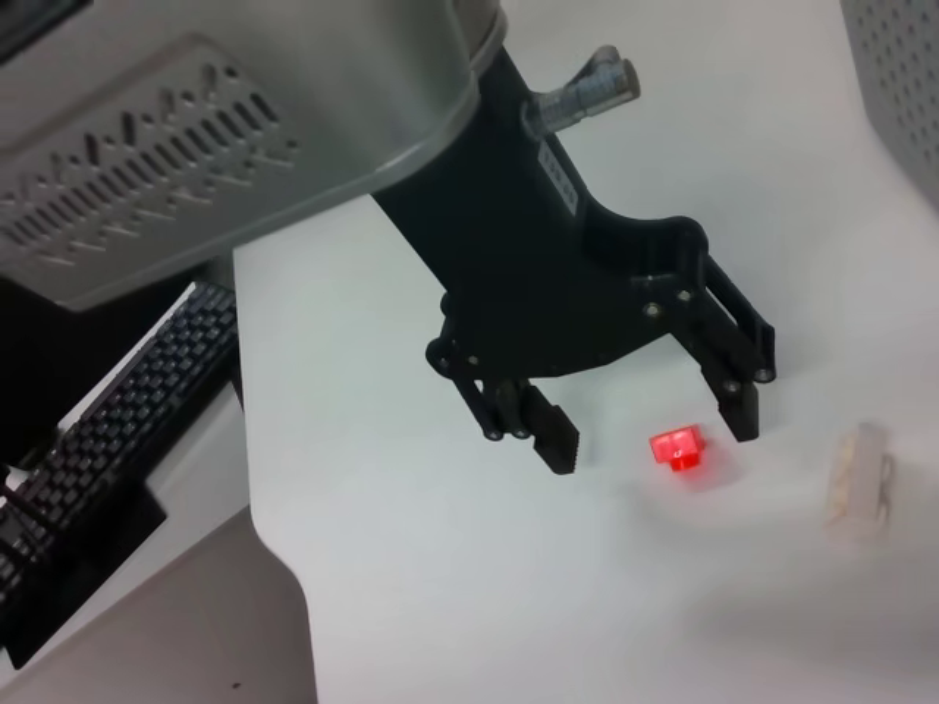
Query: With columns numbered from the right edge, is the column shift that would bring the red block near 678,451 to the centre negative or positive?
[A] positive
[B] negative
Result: A
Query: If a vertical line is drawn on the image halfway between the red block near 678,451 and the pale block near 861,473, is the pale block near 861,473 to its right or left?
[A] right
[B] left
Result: A
